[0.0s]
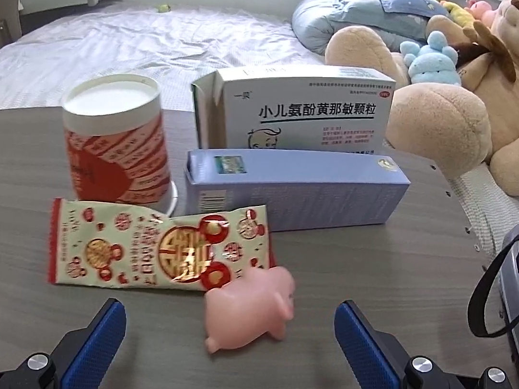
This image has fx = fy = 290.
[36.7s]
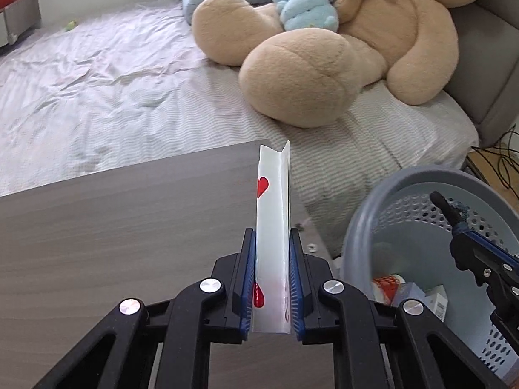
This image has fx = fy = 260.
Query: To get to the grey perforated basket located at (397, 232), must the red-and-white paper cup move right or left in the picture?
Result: Right
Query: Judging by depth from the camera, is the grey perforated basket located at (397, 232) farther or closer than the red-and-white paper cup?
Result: Farther
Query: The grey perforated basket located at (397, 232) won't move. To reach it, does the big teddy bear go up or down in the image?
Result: Down
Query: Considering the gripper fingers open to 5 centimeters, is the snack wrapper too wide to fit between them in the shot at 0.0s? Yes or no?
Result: No
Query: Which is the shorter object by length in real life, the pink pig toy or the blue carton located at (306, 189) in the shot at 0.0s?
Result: The pink pig toy
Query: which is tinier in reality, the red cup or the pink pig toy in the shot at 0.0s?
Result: The pink pig toy
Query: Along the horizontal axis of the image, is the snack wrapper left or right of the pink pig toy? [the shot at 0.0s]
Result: Left
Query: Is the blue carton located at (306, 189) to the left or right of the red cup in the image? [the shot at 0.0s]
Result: Right
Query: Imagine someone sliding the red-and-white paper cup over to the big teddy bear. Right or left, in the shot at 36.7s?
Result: Right
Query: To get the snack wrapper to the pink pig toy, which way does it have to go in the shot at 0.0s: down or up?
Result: Down
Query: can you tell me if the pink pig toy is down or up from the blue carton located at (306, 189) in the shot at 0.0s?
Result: Down
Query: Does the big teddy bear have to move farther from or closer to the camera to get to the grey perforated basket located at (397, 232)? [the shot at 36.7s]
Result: Closer
